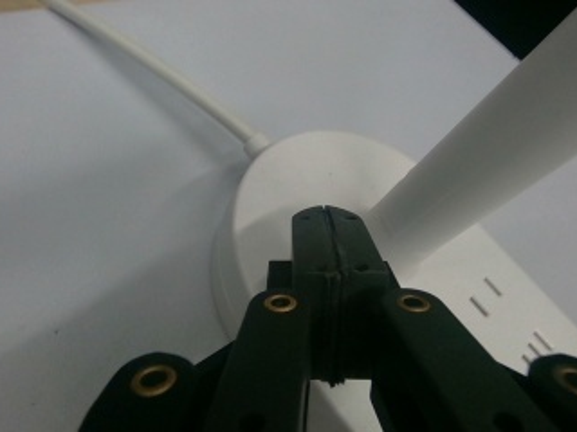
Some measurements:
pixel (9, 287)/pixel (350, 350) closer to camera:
Pixel (350, 350)
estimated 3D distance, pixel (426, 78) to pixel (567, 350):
18.9 centimeters
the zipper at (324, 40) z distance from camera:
No zipper in view
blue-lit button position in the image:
Not in frame
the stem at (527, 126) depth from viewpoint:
7.7 centimeters
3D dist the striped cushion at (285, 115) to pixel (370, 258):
Can't see any striped cushion
